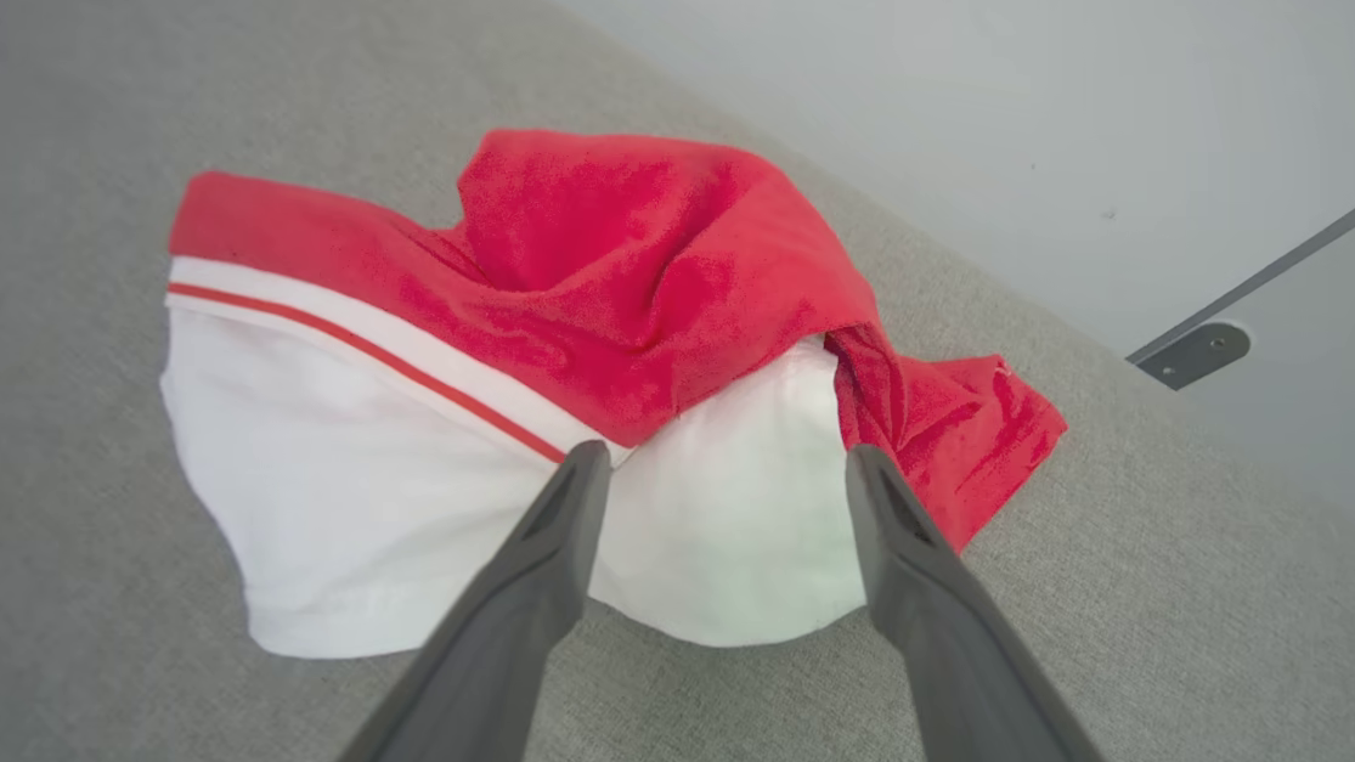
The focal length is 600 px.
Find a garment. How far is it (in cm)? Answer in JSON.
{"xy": [636, 309], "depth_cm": 17.4}
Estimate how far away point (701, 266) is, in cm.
16.9
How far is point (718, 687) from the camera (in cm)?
18.7
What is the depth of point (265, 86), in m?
0.264
